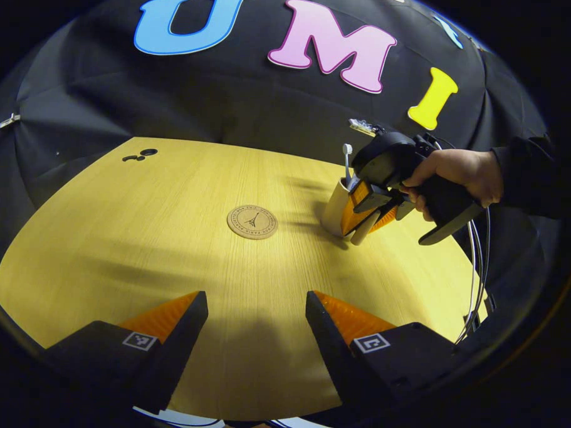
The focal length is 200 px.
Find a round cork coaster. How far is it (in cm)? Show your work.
Position in the image: (252, 221)
Edges: (227, 222), (277, 222)
Size in the image = 277 - 227 = 50 px
Real size ~ 8.9 cm
Distance = focal length * real size / size in the image = 200 * 8.9 / 50 = 35.6 cm
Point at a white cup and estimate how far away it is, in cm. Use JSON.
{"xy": [333, 210], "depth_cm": 35.7}
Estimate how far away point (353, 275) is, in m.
0.287
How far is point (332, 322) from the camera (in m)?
0.097
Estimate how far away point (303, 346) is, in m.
0.180
